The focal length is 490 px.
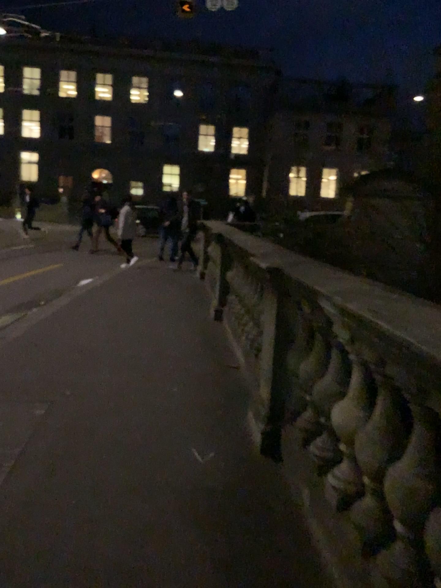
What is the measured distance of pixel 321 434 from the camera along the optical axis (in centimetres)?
237

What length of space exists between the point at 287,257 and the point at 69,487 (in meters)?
1.65

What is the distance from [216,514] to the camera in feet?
7.07

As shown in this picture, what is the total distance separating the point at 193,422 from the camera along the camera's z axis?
10.0 ft

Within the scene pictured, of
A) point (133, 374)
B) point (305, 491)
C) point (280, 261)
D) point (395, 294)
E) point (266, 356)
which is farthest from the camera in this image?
point (133, 374)

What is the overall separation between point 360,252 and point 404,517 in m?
1.50

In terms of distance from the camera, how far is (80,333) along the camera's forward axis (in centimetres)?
485

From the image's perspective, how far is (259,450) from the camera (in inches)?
107

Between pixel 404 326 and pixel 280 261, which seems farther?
pixel 280 261

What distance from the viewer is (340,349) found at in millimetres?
2131

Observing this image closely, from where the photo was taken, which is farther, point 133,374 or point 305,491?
point 133,374

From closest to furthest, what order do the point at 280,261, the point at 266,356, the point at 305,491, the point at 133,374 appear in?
the point at 305,491 < the point at 280,261 < the point at 266,356 < the point at 133,374

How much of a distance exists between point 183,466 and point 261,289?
167 centimetres

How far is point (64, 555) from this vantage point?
186 centimetres

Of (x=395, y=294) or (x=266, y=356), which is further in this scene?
(x=266, y=356)

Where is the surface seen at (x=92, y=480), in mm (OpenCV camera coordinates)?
(-613, 925, 2367)

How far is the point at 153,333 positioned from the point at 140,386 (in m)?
1.37

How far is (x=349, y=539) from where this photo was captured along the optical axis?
178cm

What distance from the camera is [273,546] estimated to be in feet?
6.48

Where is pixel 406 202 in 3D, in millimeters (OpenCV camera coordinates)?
(807, -369, 2127)

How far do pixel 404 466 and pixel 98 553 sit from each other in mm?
1195

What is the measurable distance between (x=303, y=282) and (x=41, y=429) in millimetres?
1773

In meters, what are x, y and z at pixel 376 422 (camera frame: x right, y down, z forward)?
(0.57, 0.49, 1.79)
